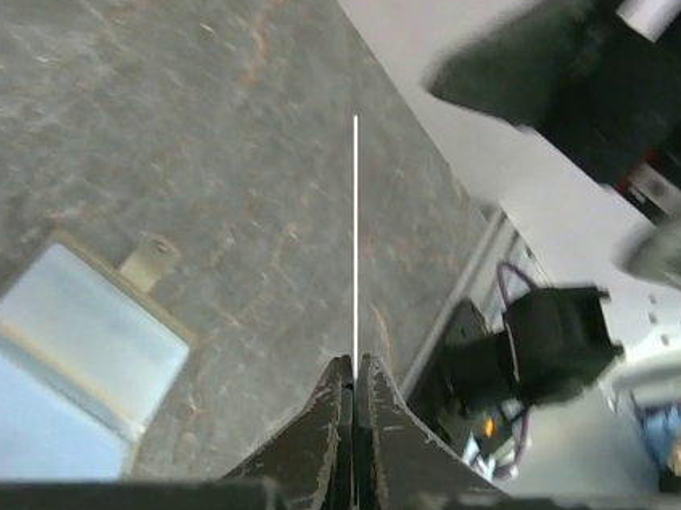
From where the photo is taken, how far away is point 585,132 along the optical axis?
9.47 inches

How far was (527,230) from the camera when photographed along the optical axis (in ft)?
2.66

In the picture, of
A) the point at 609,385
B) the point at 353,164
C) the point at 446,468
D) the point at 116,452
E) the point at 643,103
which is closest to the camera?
the point at 446,468

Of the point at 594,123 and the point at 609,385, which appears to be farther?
the point at 609,385

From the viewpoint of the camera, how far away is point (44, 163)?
1.213ft

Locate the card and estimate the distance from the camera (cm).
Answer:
(354, 221), 56.8 cm

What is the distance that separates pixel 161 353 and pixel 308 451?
29.3 cm

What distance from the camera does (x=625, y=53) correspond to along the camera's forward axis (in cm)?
23.1

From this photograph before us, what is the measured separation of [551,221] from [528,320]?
1.133 ft

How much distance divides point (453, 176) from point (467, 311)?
0.19 metres

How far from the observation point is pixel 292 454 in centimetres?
8.5

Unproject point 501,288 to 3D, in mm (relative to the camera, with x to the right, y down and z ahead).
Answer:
(185, 39, 718)

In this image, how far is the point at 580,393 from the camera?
47.6cm

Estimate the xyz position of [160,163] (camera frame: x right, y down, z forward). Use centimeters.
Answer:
(-12.1, -6.1, 43.3)

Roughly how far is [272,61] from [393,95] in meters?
0.19

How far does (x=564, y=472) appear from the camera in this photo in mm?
653

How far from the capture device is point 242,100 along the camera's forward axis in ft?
1.71

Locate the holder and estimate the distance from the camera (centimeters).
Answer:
(33, 382), 30.3 centimeters

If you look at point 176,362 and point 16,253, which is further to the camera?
point 176,362
